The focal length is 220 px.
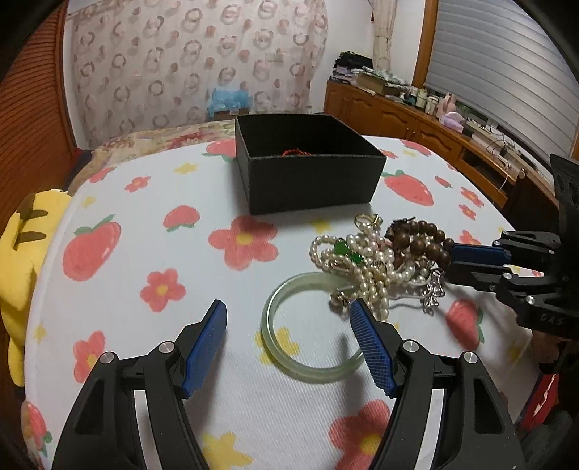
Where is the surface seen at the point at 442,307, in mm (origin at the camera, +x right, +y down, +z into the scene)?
(126, 51, 147)

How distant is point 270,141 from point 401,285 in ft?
0.733

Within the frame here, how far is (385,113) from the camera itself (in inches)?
53.16

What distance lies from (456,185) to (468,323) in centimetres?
28.6

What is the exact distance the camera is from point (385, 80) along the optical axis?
1.200 metres

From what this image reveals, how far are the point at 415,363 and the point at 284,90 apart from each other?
223.9cm

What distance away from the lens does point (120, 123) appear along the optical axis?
130.9cm

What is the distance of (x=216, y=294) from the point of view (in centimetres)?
14.1

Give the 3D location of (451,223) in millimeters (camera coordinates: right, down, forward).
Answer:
(204, -29, 225)

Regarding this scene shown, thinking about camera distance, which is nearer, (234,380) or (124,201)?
(234,380)

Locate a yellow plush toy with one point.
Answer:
(18, 253)

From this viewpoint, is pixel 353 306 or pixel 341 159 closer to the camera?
pixel 353 306

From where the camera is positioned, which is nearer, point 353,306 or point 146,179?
point 353,306

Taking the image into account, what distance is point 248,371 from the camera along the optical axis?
111 millimetres

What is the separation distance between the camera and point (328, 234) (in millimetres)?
189

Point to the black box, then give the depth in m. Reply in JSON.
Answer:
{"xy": [311, 181], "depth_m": 0.182}

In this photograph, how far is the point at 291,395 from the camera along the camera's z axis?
103 mm

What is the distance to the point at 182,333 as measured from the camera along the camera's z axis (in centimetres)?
8.4

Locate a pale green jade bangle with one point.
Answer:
[311, 325]

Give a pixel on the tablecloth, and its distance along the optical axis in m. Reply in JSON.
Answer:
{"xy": [163, 253], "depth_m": 0.159}

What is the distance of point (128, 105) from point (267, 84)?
4.191 feet
